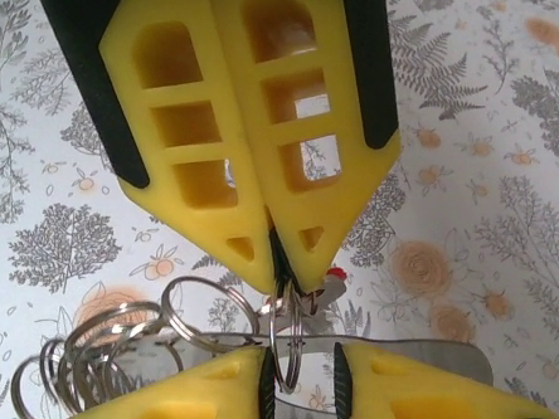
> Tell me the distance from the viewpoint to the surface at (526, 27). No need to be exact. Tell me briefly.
0.48 m, roughly.
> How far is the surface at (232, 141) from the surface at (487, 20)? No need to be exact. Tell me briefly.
It comes to 0.49 m.
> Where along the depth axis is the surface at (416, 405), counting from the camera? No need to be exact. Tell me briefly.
It's roughly 0.07 m from the lens.
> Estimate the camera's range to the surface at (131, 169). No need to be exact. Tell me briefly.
Approximately 0.09 m.
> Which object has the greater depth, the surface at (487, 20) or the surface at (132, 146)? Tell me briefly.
The surface at (487, 20) is further away.
